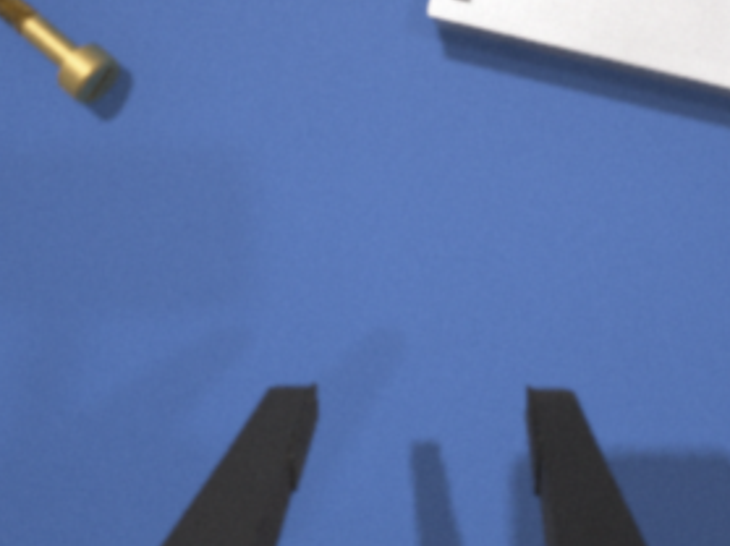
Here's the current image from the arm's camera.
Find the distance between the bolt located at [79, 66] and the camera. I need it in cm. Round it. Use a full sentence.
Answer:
From the viewpoint of this photo, the bolt located at [79, 66] is 20 cm away.
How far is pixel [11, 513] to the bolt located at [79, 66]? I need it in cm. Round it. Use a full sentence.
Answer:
The Euclidean distance from pixel [11, 513] to the bolt located at [79, 66] measures 14 cm.
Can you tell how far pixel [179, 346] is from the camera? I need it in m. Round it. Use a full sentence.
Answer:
Pixel [179, 346] sits 0.23 m from the camera.
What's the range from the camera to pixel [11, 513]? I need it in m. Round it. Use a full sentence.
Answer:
The depth of pixel [11, 513] is 0.25 m.
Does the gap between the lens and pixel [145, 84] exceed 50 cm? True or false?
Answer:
false
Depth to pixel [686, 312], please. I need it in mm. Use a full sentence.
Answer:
The camera is separated from pixel [686, 312] by 197 mm.
